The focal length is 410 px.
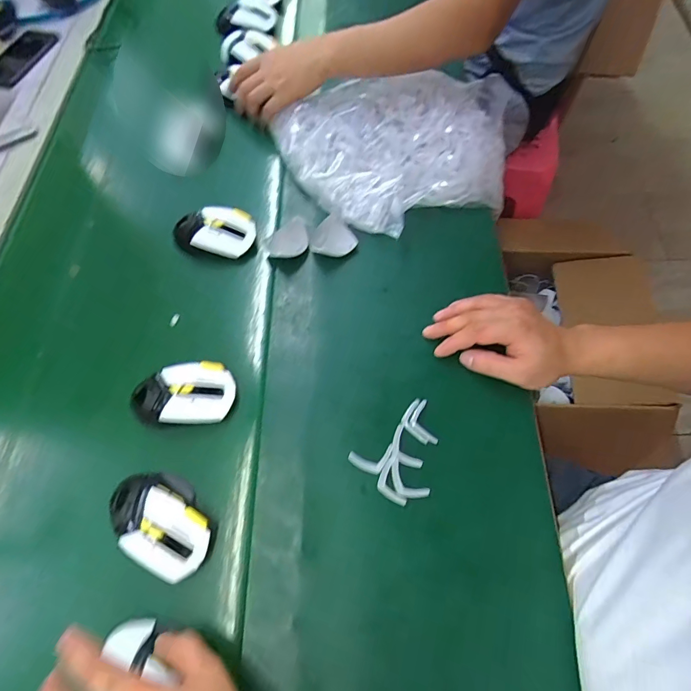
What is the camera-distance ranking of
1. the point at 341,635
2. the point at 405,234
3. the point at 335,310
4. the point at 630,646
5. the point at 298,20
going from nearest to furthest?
the point at 630,646 → the point at 341,635 → the point at 335,310 → the point at 405,234 → the point at 298,20

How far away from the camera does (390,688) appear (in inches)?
14.01

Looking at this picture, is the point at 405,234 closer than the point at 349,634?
No

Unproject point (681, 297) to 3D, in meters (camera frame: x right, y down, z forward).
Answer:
(1.068, -0.154, 1.302)

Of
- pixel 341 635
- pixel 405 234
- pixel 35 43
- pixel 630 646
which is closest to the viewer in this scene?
pixel 630 646

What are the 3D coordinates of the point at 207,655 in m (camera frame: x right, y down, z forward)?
(-0.112, 0.253, 0.333)

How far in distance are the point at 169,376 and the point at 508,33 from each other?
742 millimetres

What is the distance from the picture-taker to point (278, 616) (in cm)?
37.6

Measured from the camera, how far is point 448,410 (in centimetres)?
45.0

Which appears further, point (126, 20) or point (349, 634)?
point (126, 20)

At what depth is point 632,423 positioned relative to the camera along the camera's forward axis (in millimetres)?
676

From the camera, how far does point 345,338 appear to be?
482 millimetres

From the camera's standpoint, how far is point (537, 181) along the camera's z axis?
95.4 centimetres

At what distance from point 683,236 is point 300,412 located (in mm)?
1442

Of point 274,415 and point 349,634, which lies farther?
point 274,415

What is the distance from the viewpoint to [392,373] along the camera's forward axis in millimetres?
463

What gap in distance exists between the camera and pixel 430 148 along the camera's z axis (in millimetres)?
590

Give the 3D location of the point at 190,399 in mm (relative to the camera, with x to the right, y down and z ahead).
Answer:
(-167, 58, 442)

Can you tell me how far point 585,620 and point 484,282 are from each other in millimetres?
399

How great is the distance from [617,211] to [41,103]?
150.5 cm

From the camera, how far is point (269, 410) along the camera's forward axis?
0.459 meters

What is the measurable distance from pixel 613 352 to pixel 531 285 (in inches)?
20.85

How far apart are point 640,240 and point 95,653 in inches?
64.23
